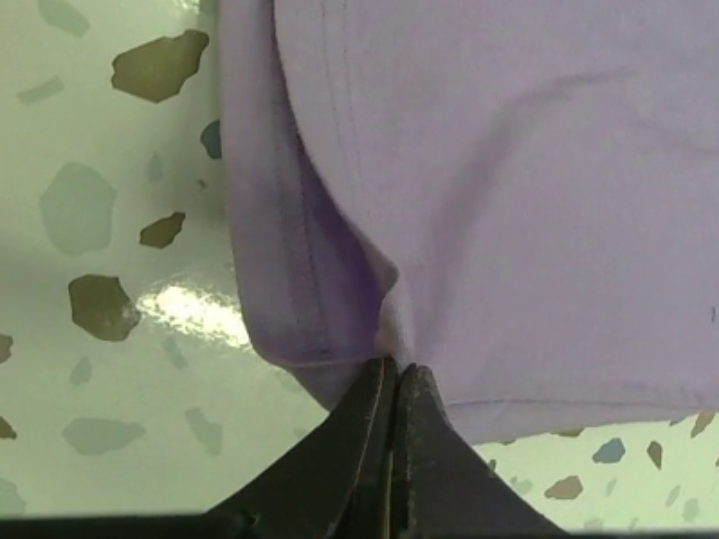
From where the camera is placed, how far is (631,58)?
24.4 centimetres

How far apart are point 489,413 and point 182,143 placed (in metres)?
0.143

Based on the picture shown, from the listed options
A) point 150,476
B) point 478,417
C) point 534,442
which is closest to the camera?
point 150,476

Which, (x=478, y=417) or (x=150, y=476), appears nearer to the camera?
(x=150, y=476)

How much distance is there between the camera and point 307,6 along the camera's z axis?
0.194m

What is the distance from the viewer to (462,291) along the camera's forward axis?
0.237 meters

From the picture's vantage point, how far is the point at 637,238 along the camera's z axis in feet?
0.885

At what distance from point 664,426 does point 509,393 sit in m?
0.103

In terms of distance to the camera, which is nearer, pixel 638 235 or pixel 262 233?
pixel 262 233

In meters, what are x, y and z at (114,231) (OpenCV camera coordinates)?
(-0.065, -0.010, 0.194)

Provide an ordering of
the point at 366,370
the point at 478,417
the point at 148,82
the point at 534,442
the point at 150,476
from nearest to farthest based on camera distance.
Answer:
the point at 366,370 → the point at 148,82 → the point at 150,476 → the point at 478,417 → the point at 534,442

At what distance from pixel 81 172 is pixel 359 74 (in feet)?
0.265

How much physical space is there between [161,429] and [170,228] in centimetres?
6.1

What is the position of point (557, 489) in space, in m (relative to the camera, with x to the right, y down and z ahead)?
(0.085, 0.094, 0.293)

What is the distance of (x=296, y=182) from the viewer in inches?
7.82

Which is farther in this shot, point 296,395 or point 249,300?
point 296,395

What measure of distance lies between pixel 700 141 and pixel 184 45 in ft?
0.660

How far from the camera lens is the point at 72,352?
199 mm

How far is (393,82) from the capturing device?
213mm

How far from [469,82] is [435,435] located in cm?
15.0

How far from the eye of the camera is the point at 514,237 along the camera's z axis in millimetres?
243

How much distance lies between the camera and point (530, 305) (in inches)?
10.00

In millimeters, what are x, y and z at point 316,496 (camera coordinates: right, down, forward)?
(-5, 26, 81)
